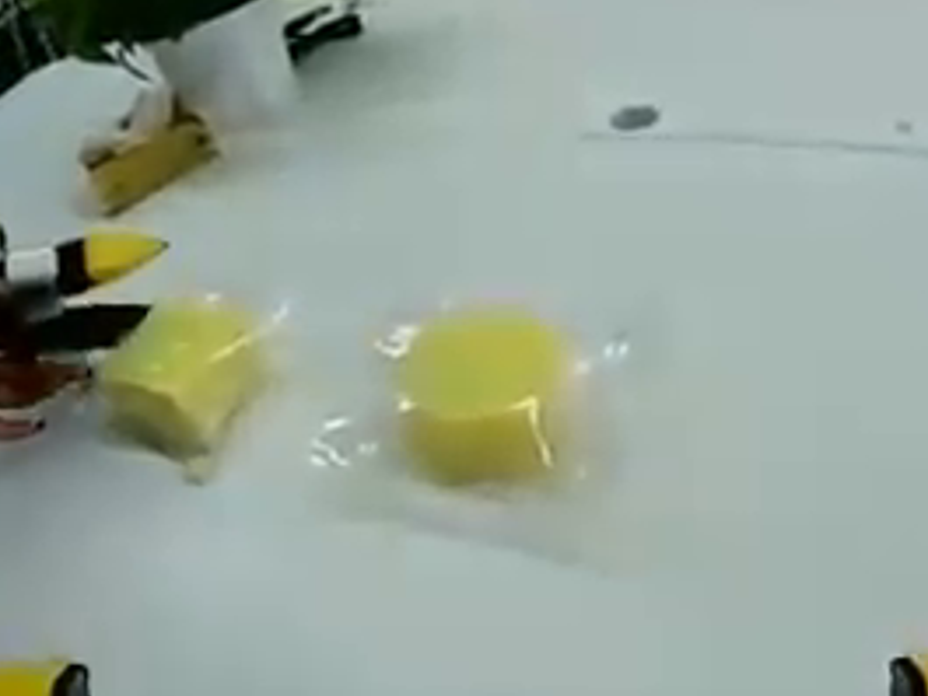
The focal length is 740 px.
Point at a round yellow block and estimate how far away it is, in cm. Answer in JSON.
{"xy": [488, 375], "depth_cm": 33.1}
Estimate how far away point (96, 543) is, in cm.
35.7
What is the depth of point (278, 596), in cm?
31.2
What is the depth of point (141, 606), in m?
0.321
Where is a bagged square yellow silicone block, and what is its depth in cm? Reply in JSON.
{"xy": [176, 386], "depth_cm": 37.6}
